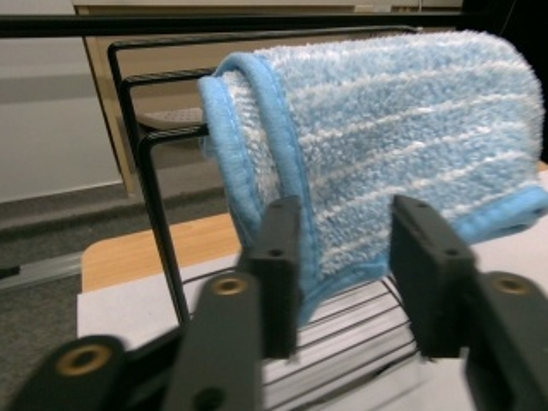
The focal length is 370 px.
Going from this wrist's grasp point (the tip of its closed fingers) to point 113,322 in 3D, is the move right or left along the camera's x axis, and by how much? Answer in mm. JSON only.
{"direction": "left", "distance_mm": 170}

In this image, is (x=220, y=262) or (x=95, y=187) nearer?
(x=220, y=262)

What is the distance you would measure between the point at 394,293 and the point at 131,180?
4.140 ft

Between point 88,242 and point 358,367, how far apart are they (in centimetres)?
117.2

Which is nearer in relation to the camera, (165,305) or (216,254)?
(165,305)

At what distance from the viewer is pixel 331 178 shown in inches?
4.58

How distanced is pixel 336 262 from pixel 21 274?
4.336ft

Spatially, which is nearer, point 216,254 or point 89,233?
point 216,254

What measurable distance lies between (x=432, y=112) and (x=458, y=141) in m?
0.015

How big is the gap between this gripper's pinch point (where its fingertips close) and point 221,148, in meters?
0.042

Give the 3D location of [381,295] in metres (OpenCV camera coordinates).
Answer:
(0.117, 0.098, 0.396)

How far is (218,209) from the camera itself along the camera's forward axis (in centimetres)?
144.8

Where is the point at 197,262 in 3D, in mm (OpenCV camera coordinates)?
(-88, 67, 443)

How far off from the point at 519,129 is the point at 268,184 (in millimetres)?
110

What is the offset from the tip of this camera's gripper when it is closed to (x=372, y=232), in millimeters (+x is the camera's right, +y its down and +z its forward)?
(12, 2, 8)

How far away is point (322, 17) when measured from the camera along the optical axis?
1.058m

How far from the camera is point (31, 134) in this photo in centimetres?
120.8

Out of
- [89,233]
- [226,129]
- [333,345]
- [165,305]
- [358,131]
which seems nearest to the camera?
[226,129]

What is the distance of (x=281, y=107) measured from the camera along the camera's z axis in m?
0.113

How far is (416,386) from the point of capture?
318 mm

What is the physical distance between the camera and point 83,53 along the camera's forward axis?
113.5 centimetres

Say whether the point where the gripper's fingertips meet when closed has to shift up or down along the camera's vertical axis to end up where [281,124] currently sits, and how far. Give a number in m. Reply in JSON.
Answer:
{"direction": "up", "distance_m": 0.031}

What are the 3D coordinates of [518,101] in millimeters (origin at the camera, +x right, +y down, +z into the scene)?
(104, -44, 149)

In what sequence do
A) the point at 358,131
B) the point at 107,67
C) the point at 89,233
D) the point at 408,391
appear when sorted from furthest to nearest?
the point at 89,233 → the point at 107,67 → the point at 408,391 → the point at 358,131

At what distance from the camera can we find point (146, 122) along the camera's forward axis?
5.823 feet

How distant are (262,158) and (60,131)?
1.333 meters

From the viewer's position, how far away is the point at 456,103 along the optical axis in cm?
14.4
